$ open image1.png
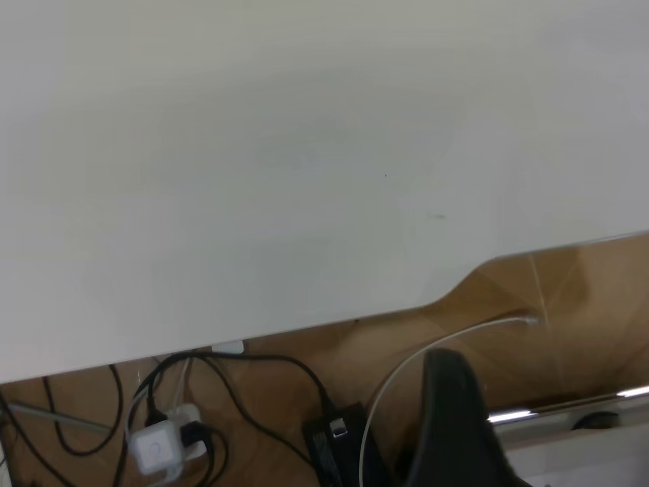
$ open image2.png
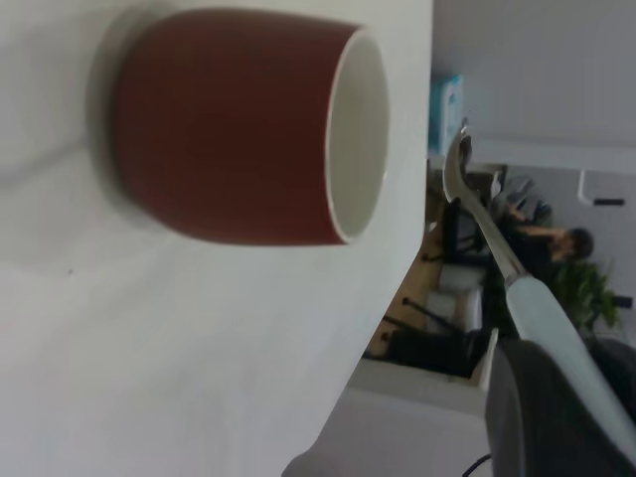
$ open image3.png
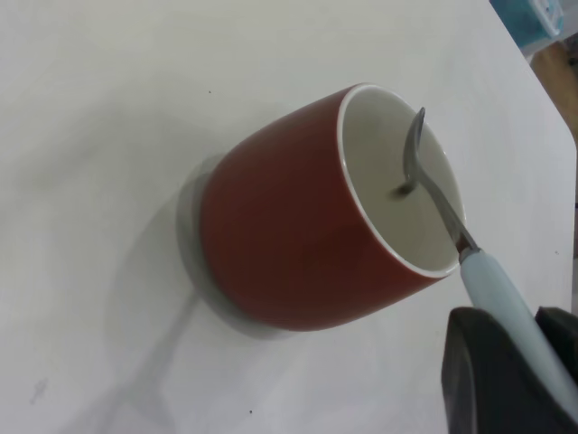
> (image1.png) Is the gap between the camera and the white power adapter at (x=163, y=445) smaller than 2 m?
yes
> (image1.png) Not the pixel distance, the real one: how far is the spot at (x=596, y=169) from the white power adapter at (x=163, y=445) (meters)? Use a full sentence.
Between the spot at (x=596, y=169) and the white power adapter at (x=163, y=445), the distance is 1.03 m.
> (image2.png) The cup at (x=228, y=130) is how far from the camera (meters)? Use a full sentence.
The cup at (x=228, y=130) lies at roughly 0.20 m from the camera.
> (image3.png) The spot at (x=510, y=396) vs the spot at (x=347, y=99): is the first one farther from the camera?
no
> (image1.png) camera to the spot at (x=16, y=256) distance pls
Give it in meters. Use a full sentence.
Measured from the camera, the spot at (x=16, y=256) is 0.44 m away.
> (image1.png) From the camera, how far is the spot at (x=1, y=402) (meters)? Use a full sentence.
The spot at (x=1, y=402) lies at roughly 1.27 m from the camera.
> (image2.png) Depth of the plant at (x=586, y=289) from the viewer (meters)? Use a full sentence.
The camera sees the plant at (x=586, y=289) at a depth of 3.27 m.
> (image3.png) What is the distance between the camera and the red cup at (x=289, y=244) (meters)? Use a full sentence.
From the lens, the red cup at (x=289, y=244) is about 0.20 m away.
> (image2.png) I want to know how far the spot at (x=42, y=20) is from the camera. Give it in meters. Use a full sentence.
The spot at (x=42, y=20) lies at roughly 0.19 m from the camera.
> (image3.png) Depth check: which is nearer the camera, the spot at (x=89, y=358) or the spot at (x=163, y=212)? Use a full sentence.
Between the spot at (x=89, y=358) and the spot at (x=163, y=212), the one closer to the camera is the spot at (x=89, y=358).
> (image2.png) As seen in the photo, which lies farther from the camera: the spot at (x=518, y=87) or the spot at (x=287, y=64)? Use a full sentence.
Of the spot at (x=518, y=87) and the spot at (x=287, y=64), the more distant from the viewpoint is the spot at (x=518, y=87).
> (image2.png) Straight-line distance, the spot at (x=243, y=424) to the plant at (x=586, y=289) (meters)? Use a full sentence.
A string stretched from the spot at (x=243, y=424) to the plant at (x=586, y=289) would measure 3.24 m.
